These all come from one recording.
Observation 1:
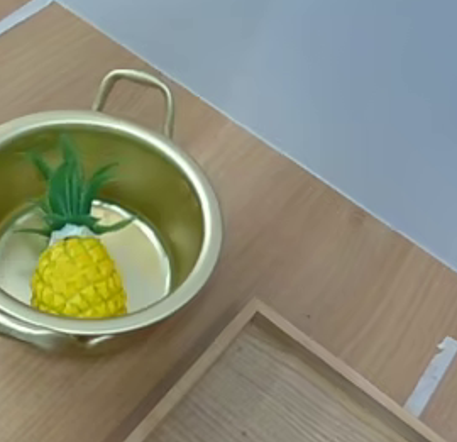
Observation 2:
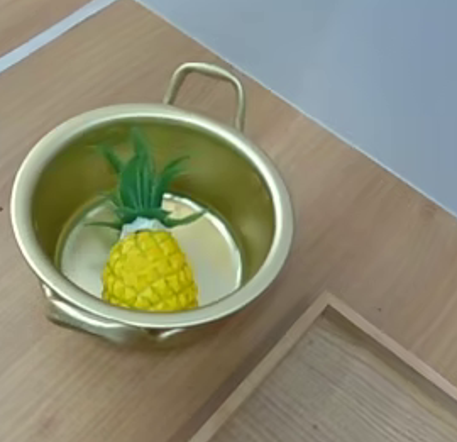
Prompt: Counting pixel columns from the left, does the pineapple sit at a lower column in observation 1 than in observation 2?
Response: yes

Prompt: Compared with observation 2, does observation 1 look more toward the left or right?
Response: right

